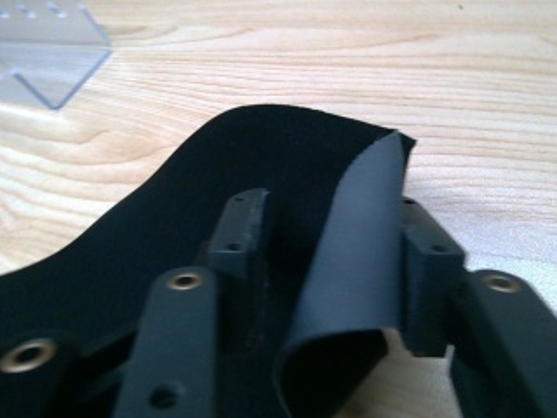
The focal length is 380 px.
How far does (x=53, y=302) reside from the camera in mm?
148

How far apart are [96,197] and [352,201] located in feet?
0.504

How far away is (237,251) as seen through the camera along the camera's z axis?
0.075 metres

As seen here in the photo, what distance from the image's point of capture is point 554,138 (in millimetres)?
134

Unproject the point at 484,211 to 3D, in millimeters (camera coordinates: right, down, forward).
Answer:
(72, 1, 129)

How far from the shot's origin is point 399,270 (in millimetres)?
80

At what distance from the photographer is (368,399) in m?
0.101

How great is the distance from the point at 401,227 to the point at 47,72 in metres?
0.295

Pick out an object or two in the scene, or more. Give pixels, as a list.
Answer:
- sheet (185, 194)
- clear plate (11, 42)

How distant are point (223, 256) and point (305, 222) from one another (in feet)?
0.140

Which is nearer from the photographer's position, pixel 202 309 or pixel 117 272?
pixel 202 309

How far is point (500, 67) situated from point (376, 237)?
0.125m

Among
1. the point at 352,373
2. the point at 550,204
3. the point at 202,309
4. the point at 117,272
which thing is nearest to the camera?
the point at 202,309

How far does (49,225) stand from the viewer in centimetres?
19.8

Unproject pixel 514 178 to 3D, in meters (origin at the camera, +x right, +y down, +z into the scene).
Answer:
(0.084, -0.011, 0.131)

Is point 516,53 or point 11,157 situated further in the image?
point 11,157

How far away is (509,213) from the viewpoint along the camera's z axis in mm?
126

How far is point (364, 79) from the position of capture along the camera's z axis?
0.593ft
